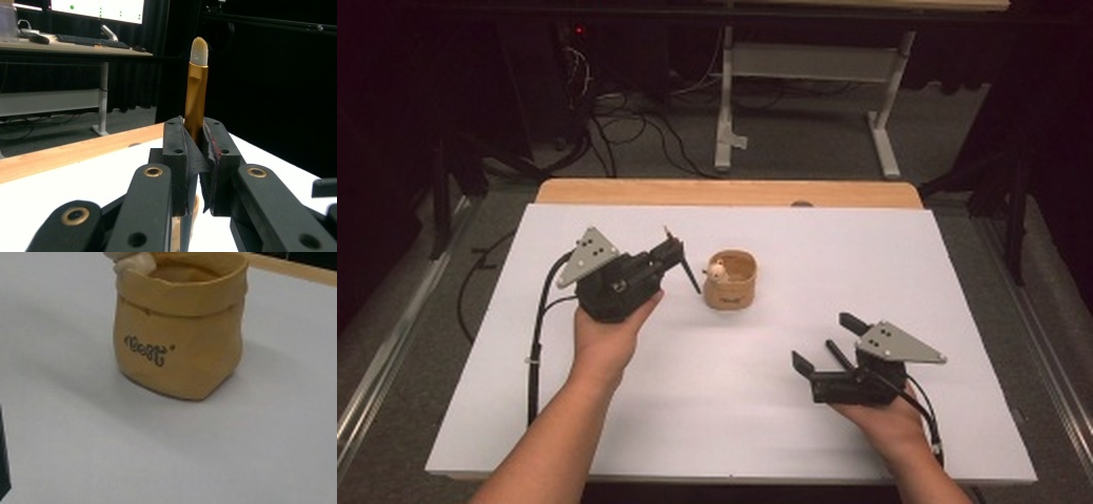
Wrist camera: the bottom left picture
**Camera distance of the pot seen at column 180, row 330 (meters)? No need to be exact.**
0.23m

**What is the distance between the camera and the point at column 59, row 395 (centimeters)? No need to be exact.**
27cm

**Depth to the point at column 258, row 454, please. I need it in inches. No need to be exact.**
9in

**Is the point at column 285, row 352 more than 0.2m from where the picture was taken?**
yes

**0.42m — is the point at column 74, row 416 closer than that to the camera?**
yes

